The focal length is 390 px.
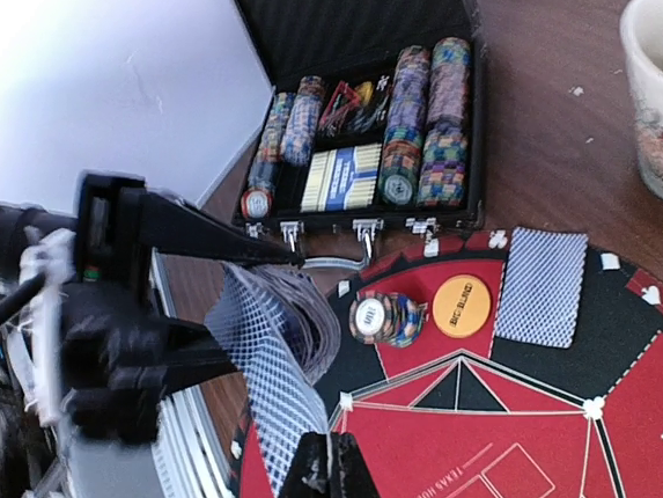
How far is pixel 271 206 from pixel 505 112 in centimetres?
27.3

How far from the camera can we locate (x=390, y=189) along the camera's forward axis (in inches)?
13.75

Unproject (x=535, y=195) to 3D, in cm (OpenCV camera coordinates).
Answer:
(16.8, -4.3, 29.3)

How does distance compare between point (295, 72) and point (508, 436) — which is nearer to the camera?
point (508, 436)

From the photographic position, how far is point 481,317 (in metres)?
0.28

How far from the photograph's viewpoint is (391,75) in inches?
16.16

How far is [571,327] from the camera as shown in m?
0.24

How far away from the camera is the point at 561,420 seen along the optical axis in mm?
224

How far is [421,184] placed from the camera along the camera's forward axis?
0.32 meters

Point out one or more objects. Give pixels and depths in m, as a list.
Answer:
- open black case (352, 9): 0.401 m

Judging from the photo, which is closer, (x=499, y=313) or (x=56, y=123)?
(x=499, y=313)

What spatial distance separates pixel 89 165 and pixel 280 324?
566 millimetres

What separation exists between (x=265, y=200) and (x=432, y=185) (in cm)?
21.4

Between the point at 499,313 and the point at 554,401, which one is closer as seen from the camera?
the point at 554,401

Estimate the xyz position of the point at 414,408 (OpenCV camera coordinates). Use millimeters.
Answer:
(67, 128, 294)

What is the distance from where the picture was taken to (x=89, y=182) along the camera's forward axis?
12.9 centimetres

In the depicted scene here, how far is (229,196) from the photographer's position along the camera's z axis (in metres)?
0.55

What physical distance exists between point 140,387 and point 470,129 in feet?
1.05
